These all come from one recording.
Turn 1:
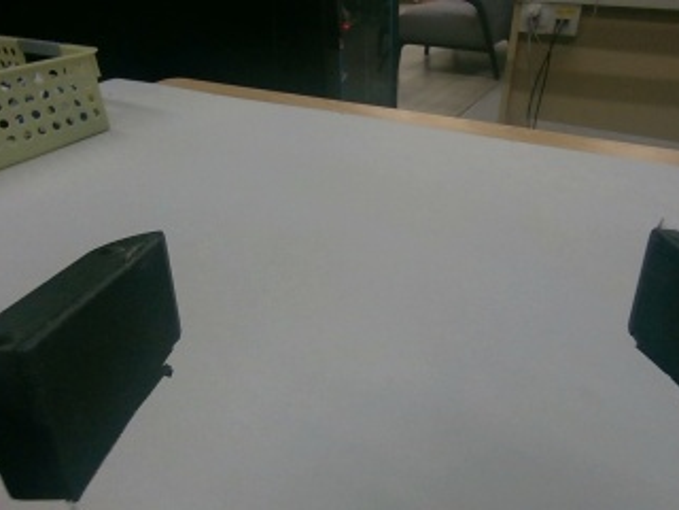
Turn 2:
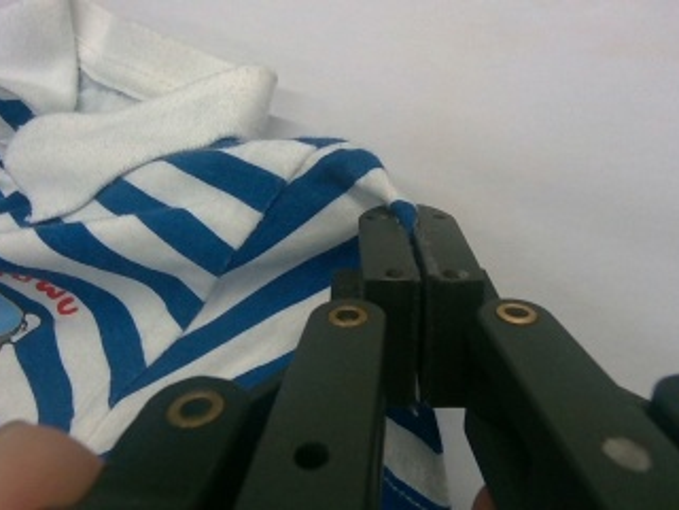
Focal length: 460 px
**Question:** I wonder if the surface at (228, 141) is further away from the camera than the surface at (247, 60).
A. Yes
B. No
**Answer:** B.

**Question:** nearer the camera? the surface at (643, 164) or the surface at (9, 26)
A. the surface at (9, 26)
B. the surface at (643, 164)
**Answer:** B.

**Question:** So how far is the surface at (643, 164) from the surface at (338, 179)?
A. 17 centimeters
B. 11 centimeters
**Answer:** B.

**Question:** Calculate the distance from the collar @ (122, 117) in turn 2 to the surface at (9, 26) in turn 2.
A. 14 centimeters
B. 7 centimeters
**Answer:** B.

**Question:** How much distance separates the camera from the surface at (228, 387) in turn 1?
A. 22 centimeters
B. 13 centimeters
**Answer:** A.

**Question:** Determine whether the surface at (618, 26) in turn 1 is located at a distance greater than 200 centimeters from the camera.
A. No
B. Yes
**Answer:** A.

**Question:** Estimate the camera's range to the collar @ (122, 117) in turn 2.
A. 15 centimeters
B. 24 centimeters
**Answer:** A.

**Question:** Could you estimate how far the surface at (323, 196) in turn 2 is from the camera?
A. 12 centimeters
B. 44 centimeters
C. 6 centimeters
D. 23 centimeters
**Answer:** A.

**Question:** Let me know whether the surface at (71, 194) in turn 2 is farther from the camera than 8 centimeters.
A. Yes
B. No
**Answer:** A.

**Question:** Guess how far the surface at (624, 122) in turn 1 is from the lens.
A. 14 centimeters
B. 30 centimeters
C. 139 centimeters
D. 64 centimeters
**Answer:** C.

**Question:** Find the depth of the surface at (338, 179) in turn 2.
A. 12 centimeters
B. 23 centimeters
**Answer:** A.

